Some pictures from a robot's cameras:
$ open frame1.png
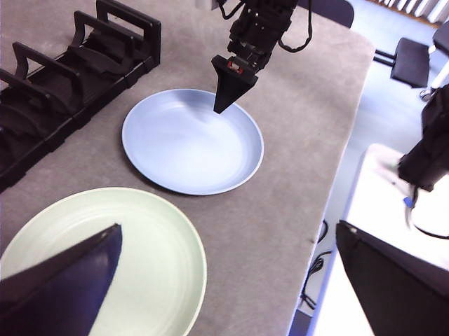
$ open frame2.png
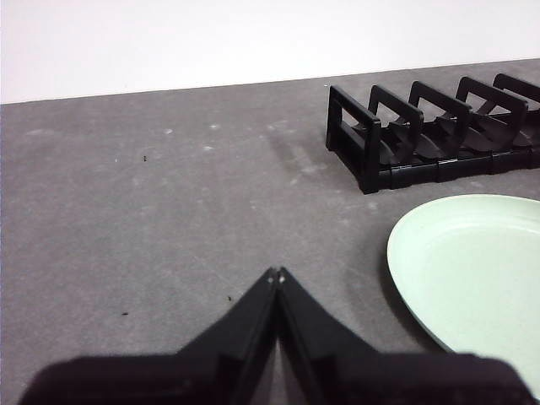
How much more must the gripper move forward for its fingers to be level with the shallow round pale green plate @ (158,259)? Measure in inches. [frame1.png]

The shallow round pale green plate @ (158,259) lies ahead of the gripper tips, along the gripper axis, by 7.1 inches.

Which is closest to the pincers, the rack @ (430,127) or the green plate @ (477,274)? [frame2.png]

If you compare the rack @ (430,127) and the green plate @ (477,274), the one nearest the gripper jaws is the green plate.

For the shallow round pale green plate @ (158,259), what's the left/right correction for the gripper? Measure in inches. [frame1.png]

The side offset from the fingertips to the shallow round pale green plate @ (158,259) works out to 3.1 inches to the left.

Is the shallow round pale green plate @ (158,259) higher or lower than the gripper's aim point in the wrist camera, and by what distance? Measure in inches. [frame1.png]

According to the wrist camera, the shallow round pale green plate @ (158,259) sits relative to the claw's center line at 5.8 inches down.

